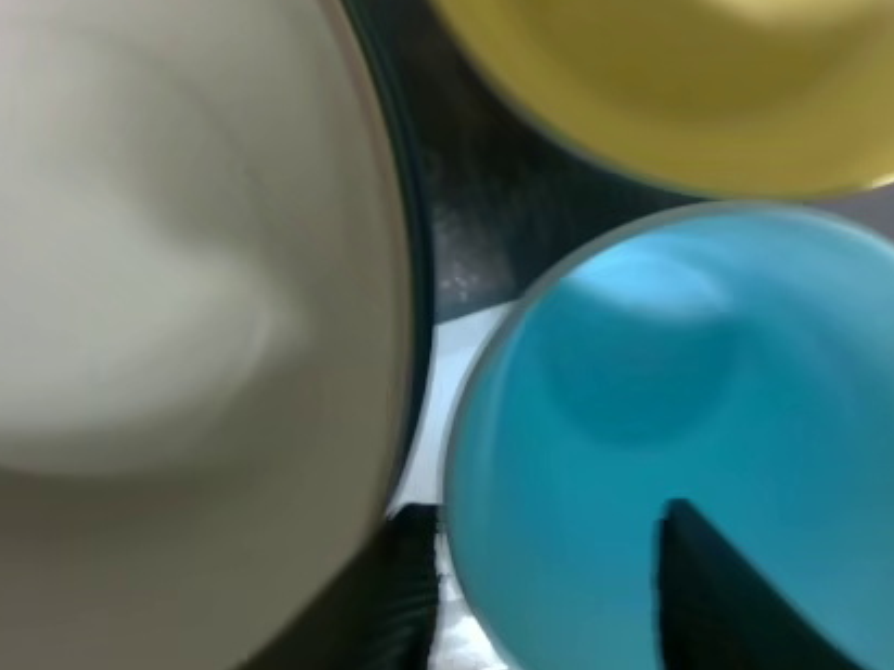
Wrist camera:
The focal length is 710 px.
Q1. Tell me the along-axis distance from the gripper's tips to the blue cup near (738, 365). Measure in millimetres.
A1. about 67mm

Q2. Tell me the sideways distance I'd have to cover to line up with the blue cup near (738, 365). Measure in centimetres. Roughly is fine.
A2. right by 5cm

